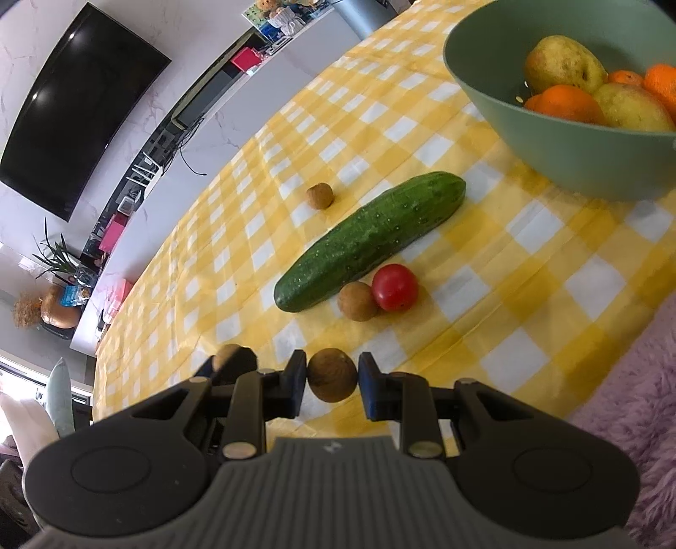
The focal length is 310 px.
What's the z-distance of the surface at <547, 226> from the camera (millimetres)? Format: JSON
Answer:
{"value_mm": 152}
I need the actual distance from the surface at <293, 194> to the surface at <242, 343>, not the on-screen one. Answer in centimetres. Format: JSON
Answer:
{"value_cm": 16.0}
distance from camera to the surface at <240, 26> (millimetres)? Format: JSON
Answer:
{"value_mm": 1243}
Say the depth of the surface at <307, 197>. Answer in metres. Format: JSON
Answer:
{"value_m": 0.278}
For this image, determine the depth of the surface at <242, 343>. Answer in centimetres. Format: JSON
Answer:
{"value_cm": 27.6}
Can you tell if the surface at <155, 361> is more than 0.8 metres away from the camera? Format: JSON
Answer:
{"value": false}
